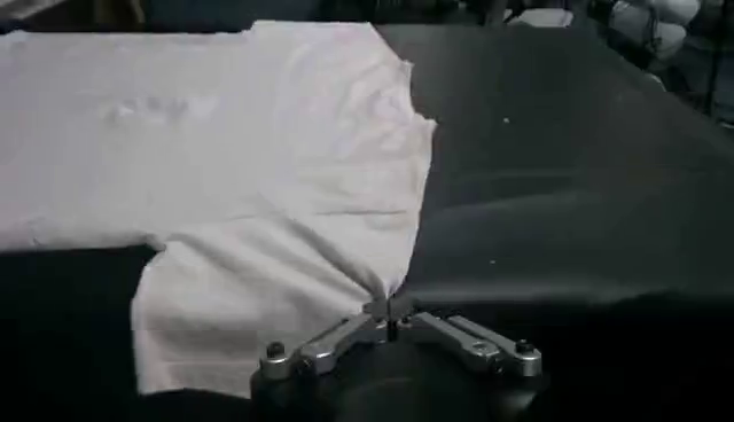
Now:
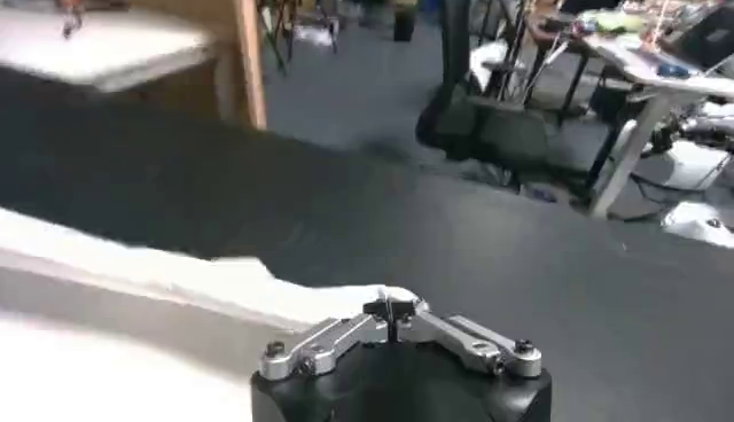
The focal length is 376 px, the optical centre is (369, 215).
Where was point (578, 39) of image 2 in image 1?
out of view
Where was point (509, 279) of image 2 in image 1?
[418, 64]
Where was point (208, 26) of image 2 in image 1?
out of view
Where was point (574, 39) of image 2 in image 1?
out of view
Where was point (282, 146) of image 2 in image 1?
[214, 29]
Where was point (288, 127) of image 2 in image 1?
hidden
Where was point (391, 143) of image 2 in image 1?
hidden
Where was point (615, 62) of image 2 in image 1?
out of view
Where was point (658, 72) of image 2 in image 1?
out of view
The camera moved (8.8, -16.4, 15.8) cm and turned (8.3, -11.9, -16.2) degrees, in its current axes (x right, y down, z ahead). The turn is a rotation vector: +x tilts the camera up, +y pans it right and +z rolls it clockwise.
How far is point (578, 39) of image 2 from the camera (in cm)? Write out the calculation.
Same point in image 1: out of view, so can't triangulate
Depth by eye ≈ 169.3 cm
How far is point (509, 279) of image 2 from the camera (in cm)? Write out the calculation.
Same point in image 1: (418, 64)
Lens distortion: small
Corrected for the turn = (418, 64) rotated by (-8.3, 11.9, 16.2) degrees = (530, 147)
Shift in y = 147 − 279 = -132 px
Pixels from centre = 147 − 215 = -68 px
Depth = (focal length × move down − pixels from centre × move ahead) ÷ shift = (376 × (-16.4) − (-68) × 15.8) ÷ (-132) = (-6166.4 − (-1074.4)) ÷ (-132) = -5092 ÷ (-132) = 38.6 cm
